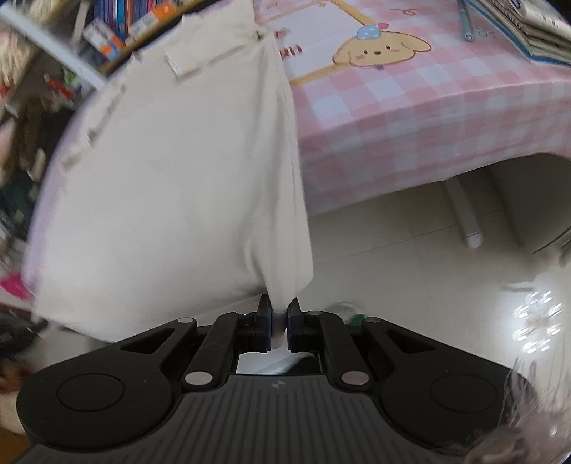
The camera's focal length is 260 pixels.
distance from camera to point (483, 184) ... 78cm
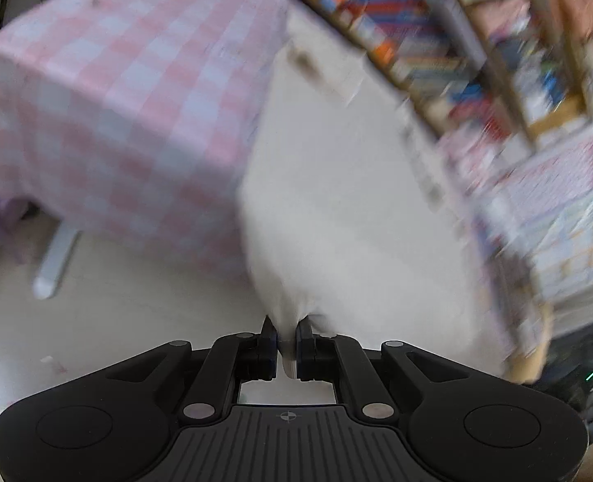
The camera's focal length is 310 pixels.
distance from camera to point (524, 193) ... 140cm
